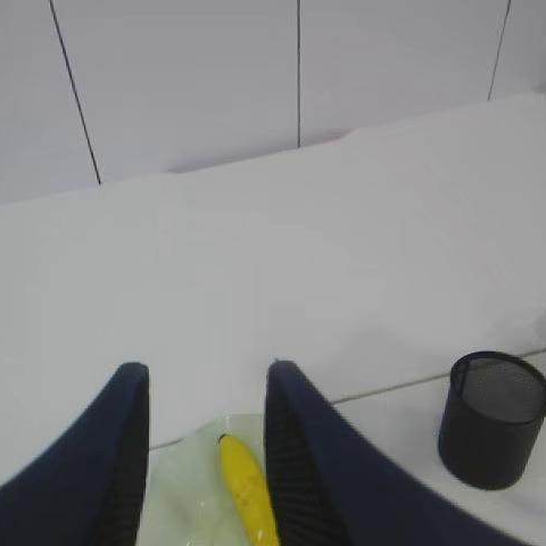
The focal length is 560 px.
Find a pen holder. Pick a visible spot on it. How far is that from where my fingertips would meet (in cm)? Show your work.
Where the fingertips would meet: pixel (207, 401), depth ≈ 12.0 cm
Pen holder: pixel (496, 420), depth ≈ 47.3 cm
Forward = object depth - fingertip depth = 47.3 - 12.0 = 35.3 cm
Right of the fingertips ≈ 24.8 cm
Down from the fingertips ≈ 10.8 cm
Total distance = √(forward² + right² + down²) = √(35.3² + 24.8² + 10.8²) = 44.5 cm
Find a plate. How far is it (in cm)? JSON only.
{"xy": [197, 485], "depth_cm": 54.4}
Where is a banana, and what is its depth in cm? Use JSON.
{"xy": [247, 489], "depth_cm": 51.6}
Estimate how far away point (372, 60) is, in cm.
103.1
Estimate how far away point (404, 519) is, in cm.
6.6
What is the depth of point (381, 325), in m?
0.708
